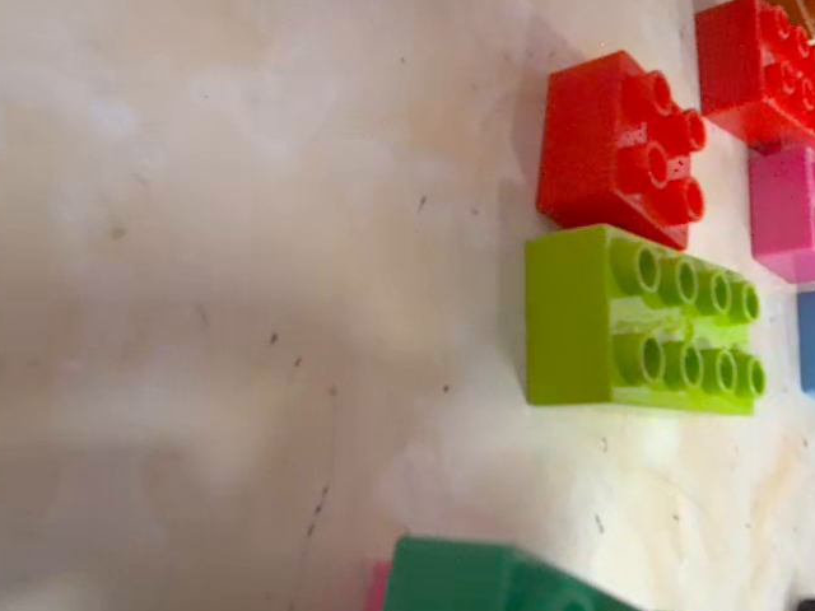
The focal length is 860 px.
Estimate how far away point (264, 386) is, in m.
0.121
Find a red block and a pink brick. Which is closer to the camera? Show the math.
Red block: pixel (620, 140), depth: about 17.6 cm
Pink brick: pixel (806, 241), depth: about 25.6 cm
Comparison: 17.6 < 25.6
Closer: red block
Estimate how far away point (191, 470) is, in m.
0.111
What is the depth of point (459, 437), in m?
0.151
